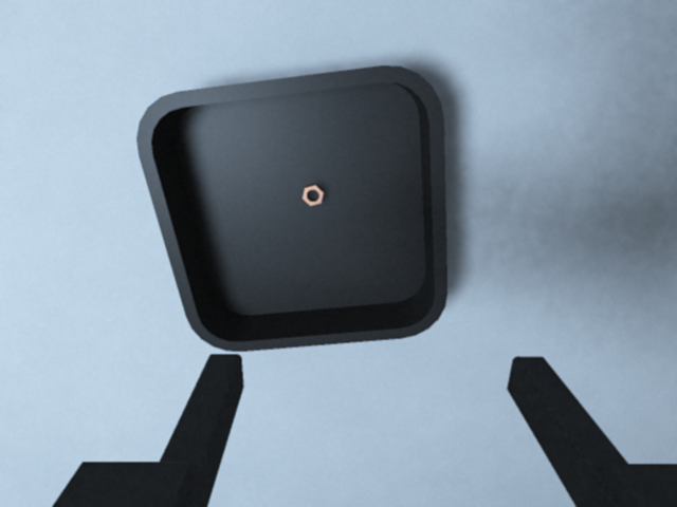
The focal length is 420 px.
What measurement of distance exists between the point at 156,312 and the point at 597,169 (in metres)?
0.257

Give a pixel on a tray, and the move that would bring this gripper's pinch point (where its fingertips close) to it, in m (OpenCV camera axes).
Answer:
(287, 245), offset (-0.039, -0.037, 0.116)

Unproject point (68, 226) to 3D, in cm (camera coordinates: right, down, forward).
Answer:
(-15.0, -1.5, 23.4)

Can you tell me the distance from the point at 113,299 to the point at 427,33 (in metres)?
0.225

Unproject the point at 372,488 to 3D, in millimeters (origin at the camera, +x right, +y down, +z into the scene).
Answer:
(25, 171, 306)

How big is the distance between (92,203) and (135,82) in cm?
7.0

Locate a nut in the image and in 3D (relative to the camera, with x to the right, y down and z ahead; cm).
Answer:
(308, 199), at (-1.6, -2.8, 21.7)

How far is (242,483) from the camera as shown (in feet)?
1.009

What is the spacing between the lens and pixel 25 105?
20.9 centimetres

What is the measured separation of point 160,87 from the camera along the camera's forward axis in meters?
0.204

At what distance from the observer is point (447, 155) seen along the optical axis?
0.700 feet

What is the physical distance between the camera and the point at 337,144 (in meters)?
0.210

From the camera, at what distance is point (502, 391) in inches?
10.60

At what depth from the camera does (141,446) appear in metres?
0.296

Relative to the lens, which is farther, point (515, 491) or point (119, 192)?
point (515, 491)

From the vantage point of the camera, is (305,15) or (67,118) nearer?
(305,15)

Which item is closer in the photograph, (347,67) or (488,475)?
(347,67)

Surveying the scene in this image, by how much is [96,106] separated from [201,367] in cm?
16.1

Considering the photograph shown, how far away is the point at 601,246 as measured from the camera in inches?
9.05
